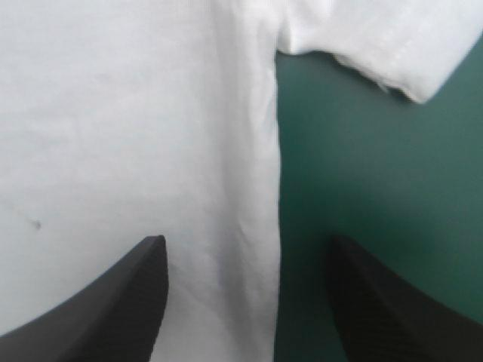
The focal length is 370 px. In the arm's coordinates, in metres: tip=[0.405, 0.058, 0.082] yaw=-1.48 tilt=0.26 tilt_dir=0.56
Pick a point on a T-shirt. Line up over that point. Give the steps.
T-shirt: at (138, 117)
Going straight down, the gripper lands at: (245, 260)
Offset right in the image ≈ -0.036 m
Offset up in the image ≈ 0.045 m
Image right, in the arm's axes = (cos(yaw), sin(yaw)) = (cos(-1.48), sin(-1.48)) = (0.091, -0.996)
Image up, in the arm's axes = (-sin(yaw), cos(yaw)) = (0.996, 0.091)
Move = offset right * image right + offset up * image up = -0.036 * (0.091, -0.996) + 0.045 * (0.996, 0.091) = (0.042, 0.040) m
Goal = tip + move = (0.405, 0.058) + (0.042, 0.040) = (0.447, 0.098) m
Length of the move = sqrt(0.042^2 + 0.040^2) = 0.058 m
Lined up to begin with (within 0.02 m)? 0.058 >= 0.02, so no
